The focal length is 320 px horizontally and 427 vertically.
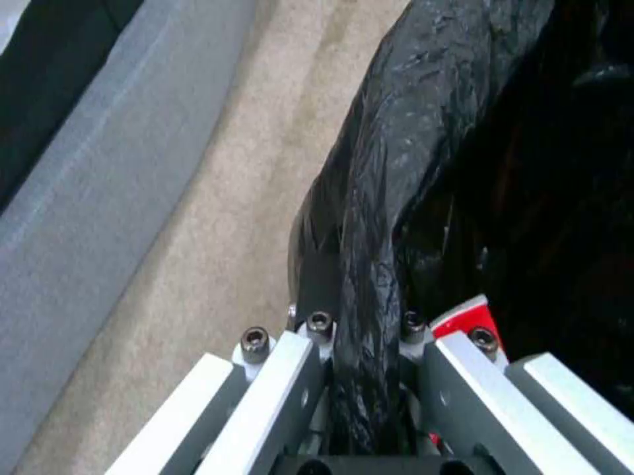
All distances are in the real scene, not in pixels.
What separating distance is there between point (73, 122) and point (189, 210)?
18.8cm

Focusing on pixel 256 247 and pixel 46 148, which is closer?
pixel 46 148

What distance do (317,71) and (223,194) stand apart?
258 mm

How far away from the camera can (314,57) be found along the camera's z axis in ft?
2.068

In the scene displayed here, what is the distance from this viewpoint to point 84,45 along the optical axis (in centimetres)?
33.8

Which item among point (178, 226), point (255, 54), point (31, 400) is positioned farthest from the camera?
point (255, 54)

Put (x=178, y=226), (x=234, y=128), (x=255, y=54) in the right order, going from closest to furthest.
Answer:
(x=178, y=226) < (x=234, y=128) < (x=255, y=54)

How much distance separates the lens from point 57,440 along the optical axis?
398mm

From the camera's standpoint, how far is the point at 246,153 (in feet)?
1.803

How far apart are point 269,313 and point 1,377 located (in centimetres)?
28.5

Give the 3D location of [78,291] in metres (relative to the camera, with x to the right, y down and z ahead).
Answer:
(-0.292, 0.047, 0.386)

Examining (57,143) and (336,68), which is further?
(336,68)

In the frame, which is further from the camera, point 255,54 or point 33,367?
point 255,54

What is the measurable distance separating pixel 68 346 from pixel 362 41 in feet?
2.016

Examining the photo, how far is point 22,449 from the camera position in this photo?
38.5 centimetres

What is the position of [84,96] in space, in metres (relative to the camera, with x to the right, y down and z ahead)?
(-0.260, -0.119, 0.352)

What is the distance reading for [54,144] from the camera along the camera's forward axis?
33.0 cm

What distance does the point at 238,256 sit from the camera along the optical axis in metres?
0.479

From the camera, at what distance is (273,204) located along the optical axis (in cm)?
51.1

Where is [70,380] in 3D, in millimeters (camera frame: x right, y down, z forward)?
(-330, 140, 423)

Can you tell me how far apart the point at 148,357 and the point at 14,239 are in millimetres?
185

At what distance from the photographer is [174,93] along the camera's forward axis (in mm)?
449

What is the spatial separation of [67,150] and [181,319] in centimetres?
20.4
